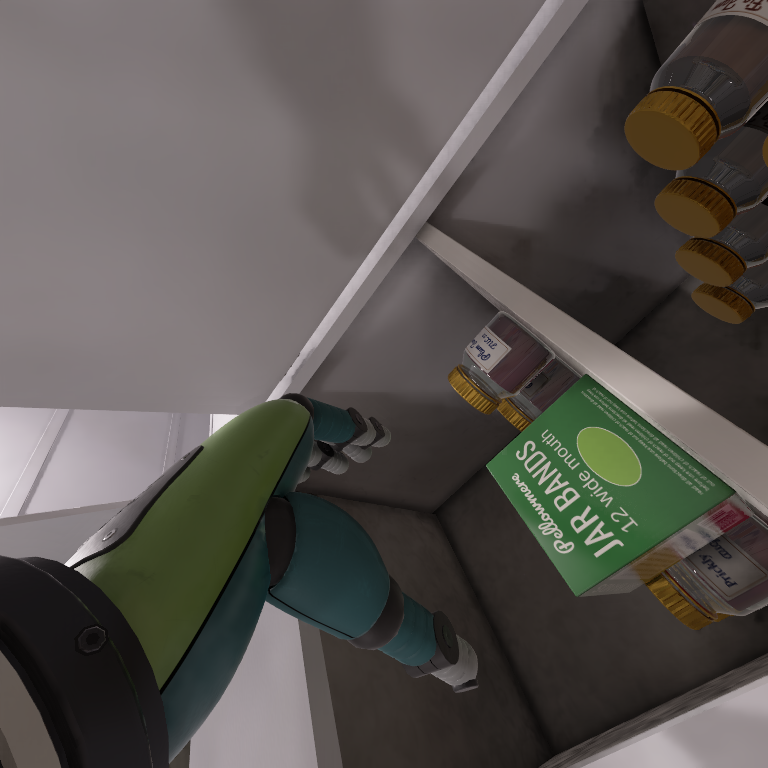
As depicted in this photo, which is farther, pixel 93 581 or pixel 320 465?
pixel 320 465

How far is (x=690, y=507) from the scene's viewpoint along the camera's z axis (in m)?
0.182

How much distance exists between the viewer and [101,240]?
234mm

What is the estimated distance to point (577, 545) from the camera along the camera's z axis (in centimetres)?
21.3

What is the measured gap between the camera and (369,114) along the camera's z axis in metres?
0.274

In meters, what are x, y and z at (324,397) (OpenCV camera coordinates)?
(-0.090, 0.020, 0.531)

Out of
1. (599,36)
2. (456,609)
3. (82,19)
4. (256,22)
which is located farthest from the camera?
(456,609)

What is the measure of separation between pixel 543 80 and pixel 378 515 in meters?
0.713

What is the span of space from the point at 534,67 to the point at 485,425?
55.2cm

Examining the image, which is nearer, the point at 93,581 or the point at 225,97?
the point at 93,581

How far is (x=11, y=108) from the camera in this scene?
17.5cm

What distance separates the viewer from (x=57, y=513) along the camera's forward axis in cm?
38.7

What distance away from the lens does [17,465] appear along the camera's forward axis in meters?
1.211

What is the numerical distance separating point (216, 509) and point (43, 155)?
24.2 centimetres

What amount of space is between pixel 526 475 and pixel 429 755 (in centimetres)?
44.1

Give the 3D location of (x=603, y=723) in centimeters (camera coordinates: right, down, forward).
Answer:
(32.9, 50.9, 52.6)

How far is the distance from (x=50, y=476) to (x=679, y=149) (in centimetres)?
179.5

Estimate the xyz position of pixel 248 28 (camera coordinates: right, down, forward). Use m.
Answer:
(-0.078, -0.206, 0.203)

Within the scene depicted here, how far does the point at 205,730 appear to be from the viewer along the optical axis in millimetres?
319

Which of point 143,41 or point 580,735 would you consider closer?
point 143,41

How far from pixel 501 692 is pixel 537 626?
4.77 inches

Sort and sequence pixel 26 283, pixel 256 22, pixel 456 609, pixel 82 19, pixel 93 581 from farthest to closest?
pixel 456 609 > pixel 26 283 > pixel 256 22 > pixel 82 19 > pixel 93 581

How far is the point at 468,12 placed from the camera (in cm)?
26.4
